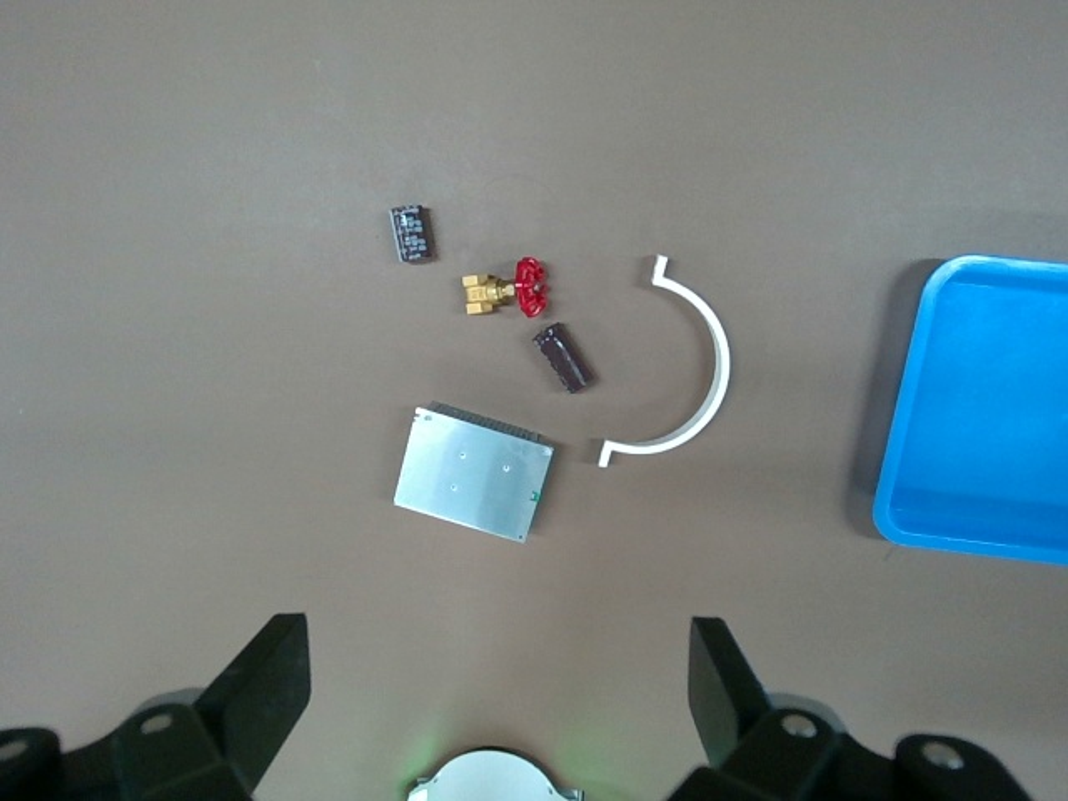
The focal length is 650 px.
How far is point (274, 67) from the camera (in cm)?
57.0
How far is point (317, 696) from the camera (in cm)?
70.2
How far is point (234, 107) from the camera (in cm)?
57.9
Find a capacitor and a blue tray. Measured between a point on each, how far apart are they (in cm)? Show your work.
Capacitor: at (564, 357), depth ≈ 58.5 cm
Blue tray: at (985, 501), depth ≈ 60.6 cm
Gap in the image plane ≈ 42.1 cm
Depth gap = 60.6 - 58.5 = 2.1 cm
Straight-line distance = √(gap in the image plane² + depth gap²) = √(42.1² + 2.1²) = 42.2 cm
